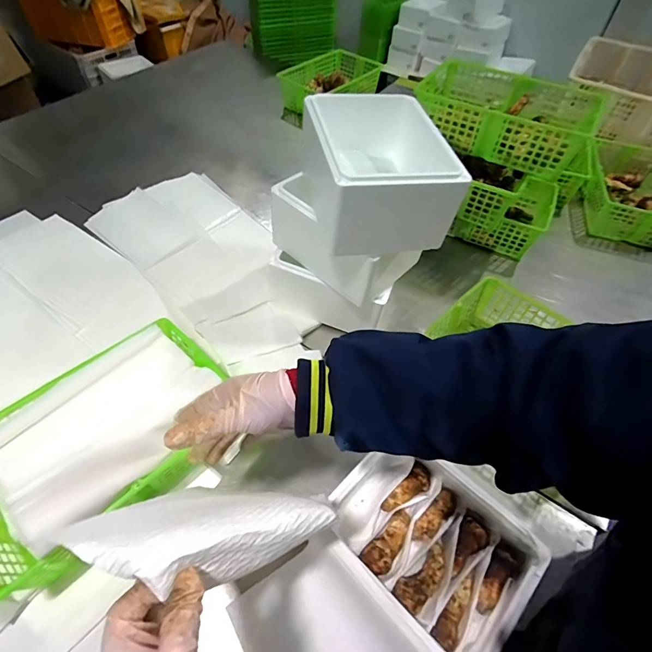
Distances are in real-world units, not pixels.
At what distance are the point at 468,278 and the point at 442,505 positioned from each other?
549 millimetres

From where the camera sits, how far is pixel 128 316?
2.527 feet

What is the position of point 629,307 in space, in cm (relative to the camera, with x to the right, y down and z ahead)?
(66.0, -4.0, 84.9)

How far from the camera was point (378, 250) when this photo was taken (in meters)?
0.563

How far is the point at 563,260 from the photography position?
3.004ft

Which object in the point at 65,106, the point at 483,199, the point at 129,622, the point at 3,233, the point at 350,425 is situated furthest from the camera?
the point at 65,106

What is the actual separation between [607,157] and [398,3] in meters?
1.667

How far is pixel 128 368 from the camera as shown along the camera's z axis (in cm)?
60.3

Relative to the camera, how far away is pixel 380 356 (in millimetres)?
342

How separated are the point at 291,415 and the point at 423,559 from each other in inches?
10.81

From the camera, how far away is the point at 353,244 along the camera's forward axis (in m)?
0.541

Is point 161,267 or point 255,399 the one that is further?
point 161,267

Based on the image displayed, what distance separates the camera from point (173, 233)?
2.959ft

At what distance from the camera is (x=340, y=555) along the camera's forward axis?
44.1cm

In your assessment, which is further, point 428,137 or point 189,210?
point 189,210

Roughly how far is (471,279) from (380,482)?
54.6 cm

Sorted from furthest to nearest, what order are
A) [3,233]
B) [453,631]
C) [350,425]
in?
[3,233]
[453,631]
[350,425]

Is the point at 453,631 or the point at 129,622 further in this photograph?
the point at 453,631

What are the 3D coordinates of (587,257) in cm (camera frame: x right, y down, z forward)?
(62.0, -16.2, 92.5)

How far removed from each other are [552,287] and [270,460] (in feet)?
2.339

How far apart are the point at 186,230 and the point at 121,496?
0.613 m

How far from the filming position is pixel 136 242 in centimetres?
89.3

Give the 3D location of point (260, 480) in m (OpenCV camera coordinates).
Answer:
(-0.100, 0.238, 0.603)
